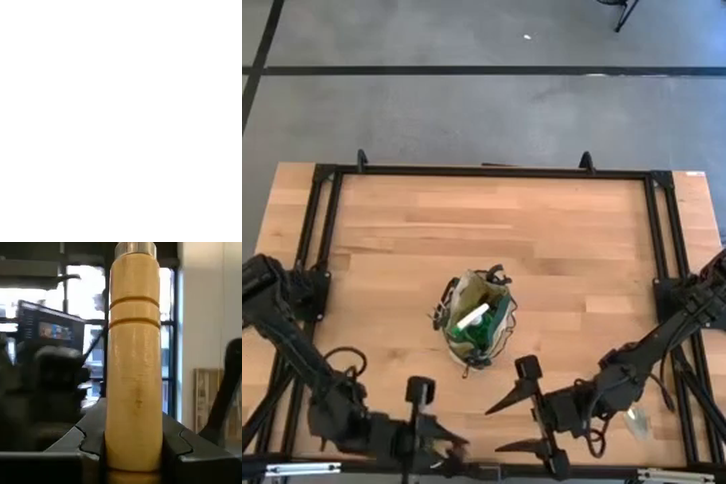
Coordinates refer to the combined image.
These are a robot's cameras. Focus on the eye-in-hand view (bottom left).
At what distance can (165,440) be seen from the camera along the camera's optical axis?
6.7cm

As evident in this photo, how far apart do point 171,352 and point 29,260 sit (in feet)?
7.658

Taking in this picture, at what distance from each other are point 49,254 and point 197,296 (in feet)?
6.682

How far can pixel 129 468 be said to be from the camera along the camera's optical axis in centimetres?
6.3

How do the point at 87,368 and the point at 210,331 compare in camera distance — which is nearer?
the point at 87,368

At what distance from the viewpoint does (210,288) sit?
121.96 inches

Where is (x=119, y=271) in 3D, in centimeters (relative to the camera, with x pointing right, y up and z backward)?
(-0.1, 3.1, -8.0)

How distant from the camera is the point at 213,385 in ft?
10.830

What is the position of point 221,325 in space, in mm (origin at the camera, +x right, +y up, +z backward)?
(1313, 492, -3178)

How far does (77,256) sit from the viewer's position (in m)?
3.138

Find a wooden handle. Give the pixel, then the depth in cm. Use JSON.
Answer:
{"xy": [133, 358], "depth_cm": 7.1}

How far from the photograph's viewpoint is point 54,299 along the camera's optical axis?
10.384ft

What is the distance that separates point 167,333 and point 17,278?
2223mm

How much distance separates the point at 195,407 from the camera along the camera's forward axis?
328.4cm

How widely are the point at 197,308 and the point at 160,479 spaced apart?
327.8 centimetres

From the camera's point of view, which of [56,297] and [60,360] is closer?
[60,360]

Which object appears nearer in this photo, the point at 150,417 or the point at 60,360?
the point at 150,417

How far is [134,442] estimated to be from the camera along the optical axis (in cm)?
6.5
